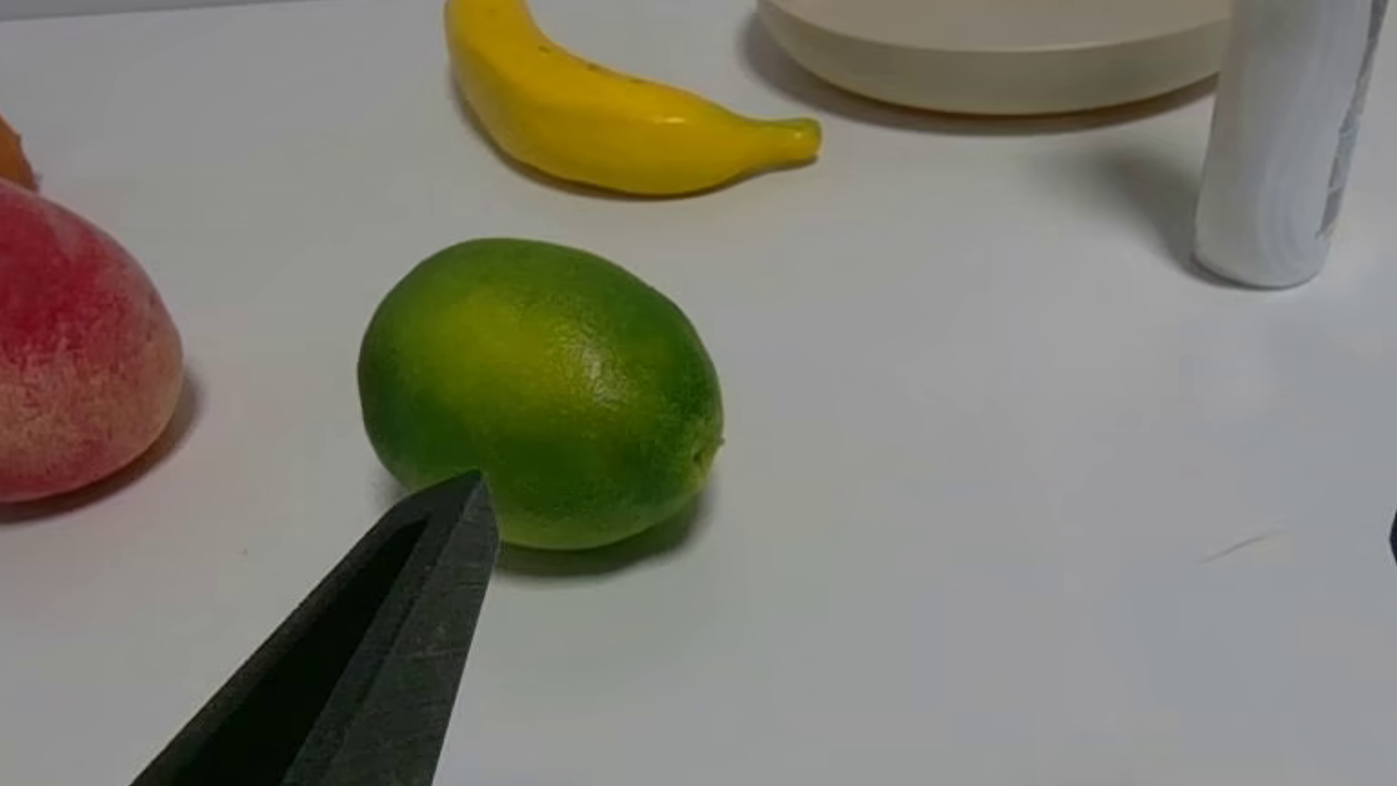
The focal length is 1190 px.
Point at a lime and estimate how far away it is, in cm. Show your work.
Location: (533, 362)
Edges: (380, 305), (704, 479)
Span in the image = √((704 - 380)² + (479 - 305)²) = 368 px
Actual span ≈ 7.4 cm
Distance from the camera = focal length · actual span / span in the image = 1190 · 7.4 / 368 = 23.9 cm
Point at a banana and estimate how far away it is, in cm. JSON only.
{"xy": [606, 130], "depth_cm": 38.3}
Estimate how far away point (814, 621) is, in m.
0.247
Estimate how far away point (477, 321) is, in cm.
23.1
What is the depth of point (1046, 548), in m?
0.259
